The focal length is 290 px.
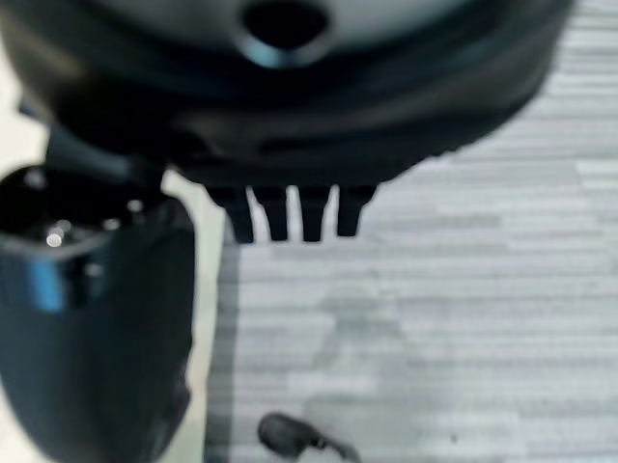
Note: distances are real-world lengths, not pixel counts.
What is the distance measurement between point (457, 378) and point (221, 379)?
1.627 feet

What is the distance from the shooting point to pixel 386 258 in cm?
69.5

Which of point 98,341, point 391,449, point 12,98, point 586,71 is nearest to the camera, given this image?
point 98,341

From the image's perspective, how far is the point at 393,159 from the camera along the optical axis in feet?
0.22

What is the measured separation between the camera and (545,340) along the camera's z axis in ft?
1.97

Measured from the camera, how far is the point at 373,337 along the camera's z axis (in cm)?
63.6

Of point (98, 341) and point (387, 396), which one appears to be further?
point (387, 396)

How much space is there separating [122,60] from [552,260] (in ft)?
2.77

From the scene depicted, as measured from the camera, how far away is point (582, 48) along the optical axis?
0.84 m

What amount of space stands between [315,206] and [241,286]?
61.7 cm

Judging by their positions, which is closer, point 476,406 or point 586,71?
point 476,406

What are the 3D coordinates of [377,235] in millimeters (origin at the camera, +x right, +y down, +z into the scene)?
(170, -15, 719)

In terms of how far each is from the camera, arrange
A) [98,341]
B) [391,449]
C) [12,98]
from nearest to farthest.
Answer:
[98,341] < [12,98] < [391,449]

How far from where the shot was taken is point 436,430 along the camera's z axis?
1.856 feet

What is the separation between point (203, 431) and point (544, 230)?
885 mm

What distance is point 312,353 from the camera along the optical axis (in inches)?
25.19

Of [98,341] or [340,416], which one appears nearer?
[98,341]

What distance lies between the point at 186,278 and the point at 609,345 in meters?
0.84

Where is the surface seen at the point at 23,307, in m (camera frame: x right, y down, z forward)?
(-0.050, 0.012, 0.051)

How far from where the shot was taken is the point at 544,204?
0.70m

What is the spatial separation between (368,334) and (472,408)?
0.24 m

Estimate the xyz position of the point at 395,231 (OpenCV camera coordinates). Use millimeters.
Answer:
(215, -27, 718)

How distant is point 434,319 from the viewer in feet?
2.08
